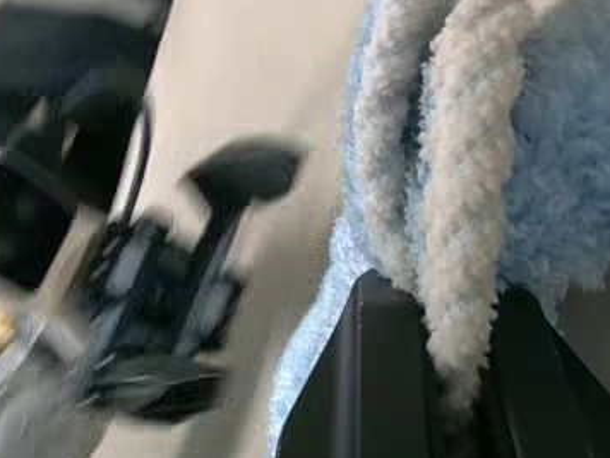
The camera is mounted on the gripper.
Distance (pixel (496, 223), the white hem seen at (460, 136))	1.0 centimeters.
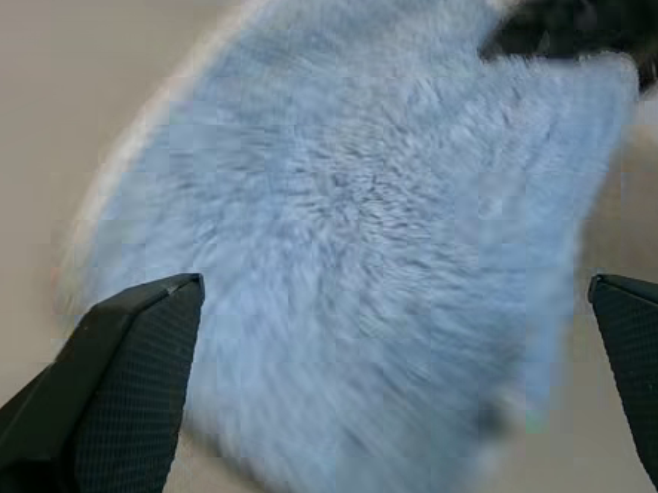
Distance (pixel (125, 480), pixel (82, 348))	1.7 centimeters.
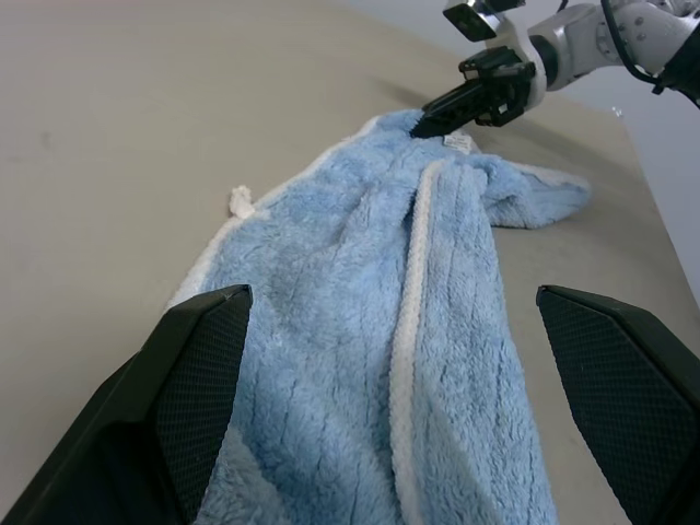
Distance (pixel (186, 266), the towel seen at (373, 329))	8.2 centimeters.
